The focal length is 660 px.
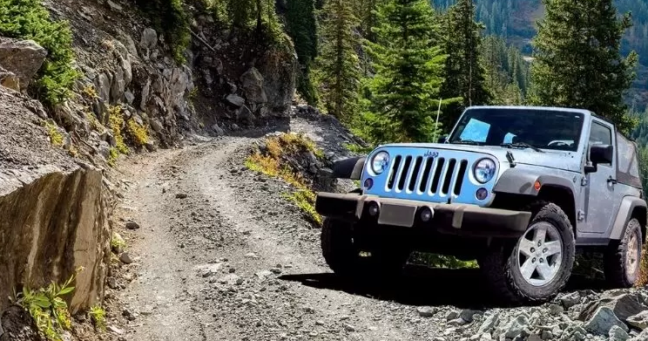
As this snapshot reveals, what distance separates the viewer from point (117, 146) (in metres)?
23.0

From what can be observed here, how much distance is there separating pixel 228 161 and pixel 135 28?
14.7 meters

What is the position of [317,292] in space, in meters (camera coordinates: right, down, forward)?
(-0.08, 1.57, 8.71)

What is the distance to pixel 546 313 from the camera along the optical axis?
22.4ft

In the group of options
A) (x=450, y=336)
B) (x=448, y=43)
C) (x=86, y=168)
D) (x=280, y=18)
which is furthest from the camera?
(x=280, y=18)

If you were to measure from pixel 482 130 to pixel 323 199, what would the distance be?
2.69m

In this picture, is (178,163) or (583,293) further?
(178,163)

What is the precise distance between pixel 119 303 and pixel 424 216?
470 centimetres

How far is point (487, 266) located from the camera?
23.4ft

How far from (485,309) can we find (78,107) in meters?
14.7

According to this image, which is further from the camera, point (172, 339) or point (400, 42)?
point (400, 42)

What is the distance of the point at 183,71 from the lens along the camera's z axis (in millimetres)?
37221

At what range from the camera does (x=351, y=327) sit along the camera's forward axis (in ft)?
24.6

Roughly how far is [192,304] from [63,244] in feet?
7.18

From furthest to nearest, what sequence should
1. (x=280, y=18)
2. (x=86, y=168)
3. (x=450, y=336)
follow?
(x=280, y=18) → (x=86, y=168) → (x=450, y=336)

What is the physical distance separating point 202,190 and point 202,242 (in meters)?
5.06

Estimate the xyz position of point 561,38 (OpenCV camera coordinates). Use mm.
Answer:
(9960, -5516, 27261)

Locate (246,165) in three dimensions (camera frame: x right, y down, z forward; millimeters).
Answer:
(-2481, -183, 21561)

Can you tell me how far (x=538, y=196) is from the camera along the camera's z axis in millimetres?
7582

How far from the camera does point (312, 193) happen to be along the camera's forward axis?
21.0 metres

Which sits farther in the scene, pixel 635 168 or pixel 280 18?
pixel 280 18

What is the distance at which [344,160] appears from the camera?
352 inches

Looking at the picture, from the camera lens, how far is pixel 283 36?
165ft
